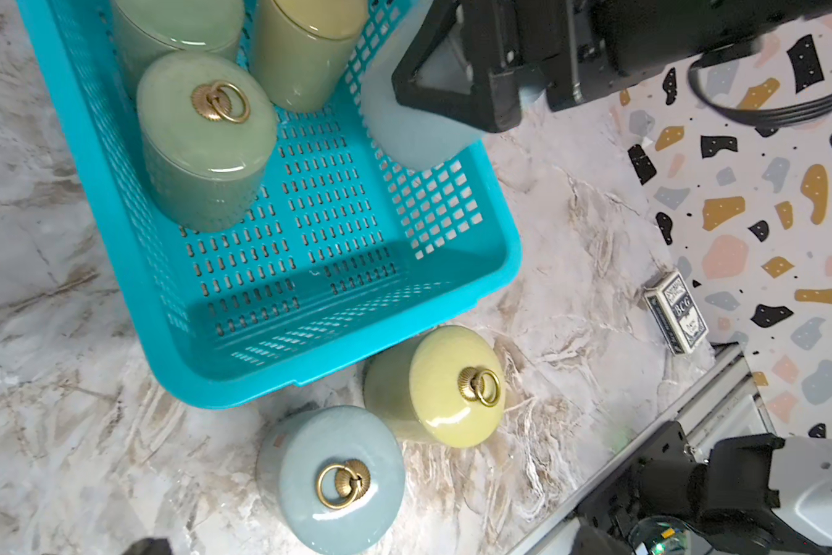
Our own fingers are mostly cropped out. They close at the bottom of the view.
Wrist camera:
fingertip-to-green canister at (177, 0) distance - 12 inches
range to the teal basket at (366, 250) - 15 inches
